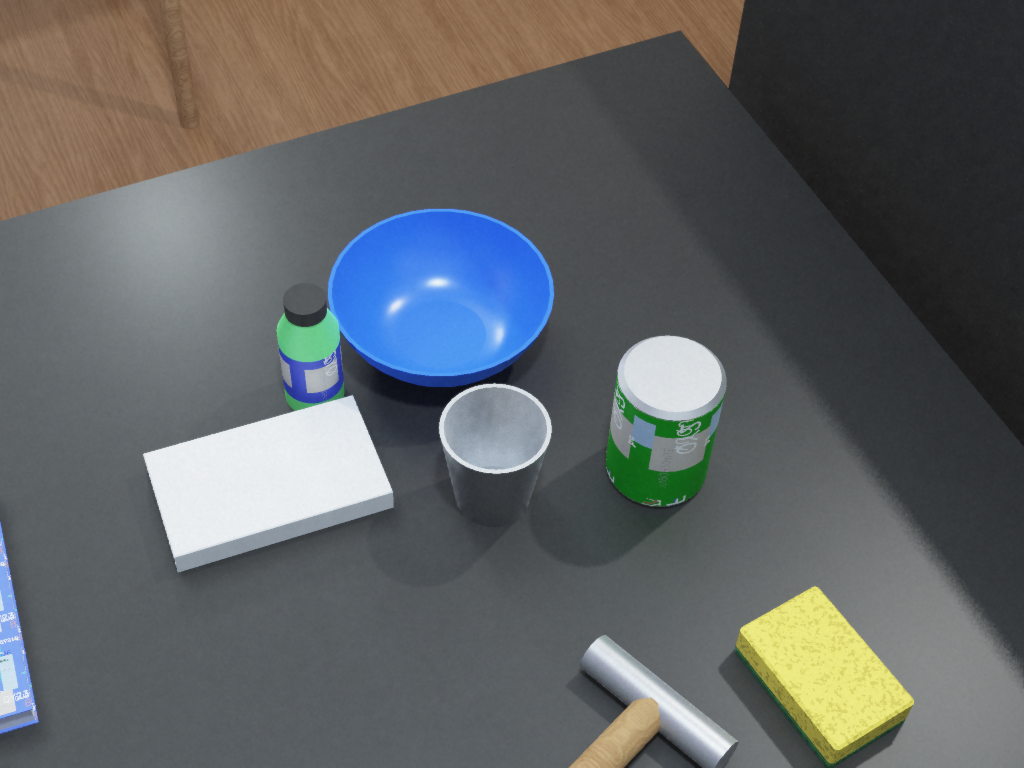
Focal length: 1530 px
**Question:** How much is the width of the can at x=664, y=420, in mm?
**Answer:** 71 millimetres

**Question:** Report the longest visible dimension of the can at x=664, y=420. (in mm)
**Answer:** 124 millimetres

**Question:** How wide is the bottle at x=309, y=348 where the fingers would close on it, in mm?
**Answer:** 42 millimetres

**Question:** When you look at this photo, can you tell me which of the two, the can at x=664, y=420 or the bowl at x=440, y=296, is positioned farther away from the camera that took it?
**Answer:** the bowl

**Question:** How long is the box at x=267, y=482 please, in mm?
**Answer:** 156 millimetres

